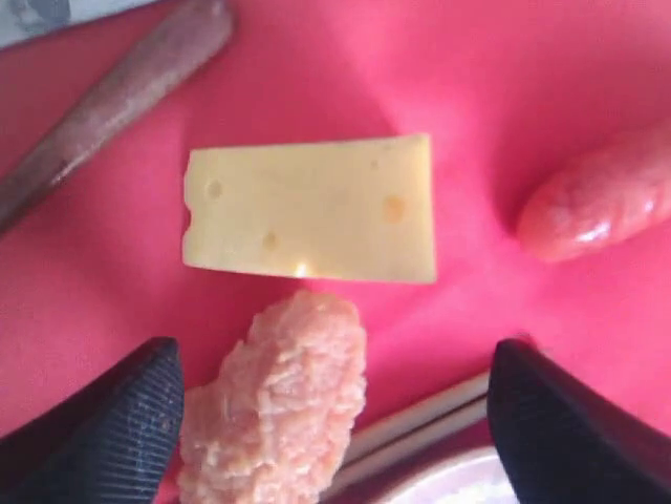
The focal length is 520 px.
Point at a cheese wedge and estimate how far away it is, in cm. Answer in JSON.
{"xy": [309, 210], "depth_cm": 12.1}
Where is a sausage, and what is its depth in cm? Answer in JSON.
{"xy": [598, 205], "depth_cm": 14.2}
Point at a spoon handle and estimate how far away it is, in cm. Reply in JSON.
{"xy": [116, 95], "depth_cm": 13.2}
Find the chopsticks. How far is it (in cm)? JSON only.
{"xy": [419, 425], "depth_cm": 14.9}
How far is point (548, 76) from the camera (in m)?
0.16
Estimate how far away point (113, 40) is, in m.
0.14
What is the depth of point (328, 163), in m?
0.12
